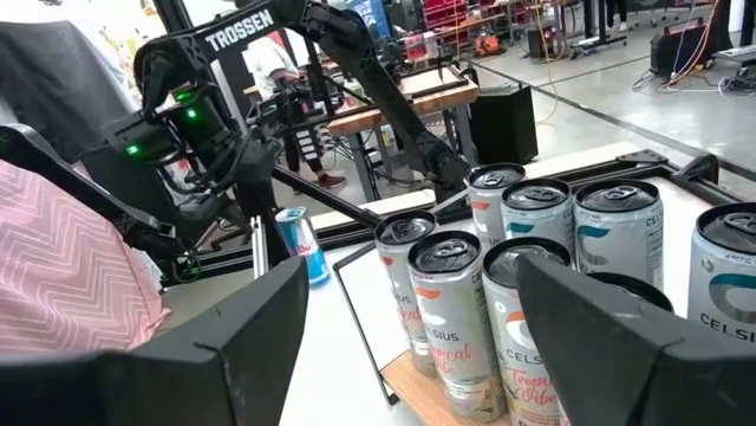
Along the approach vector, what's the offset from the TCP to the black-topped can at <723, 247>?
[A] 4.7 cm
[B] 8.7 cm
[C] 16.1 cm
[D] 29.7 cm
B
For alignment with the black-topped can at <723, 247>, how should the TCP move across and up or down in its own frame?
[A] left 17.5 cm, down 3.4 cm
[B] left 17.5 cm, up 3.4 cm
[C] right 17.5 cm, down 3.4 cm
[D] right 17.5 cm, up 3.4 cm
C
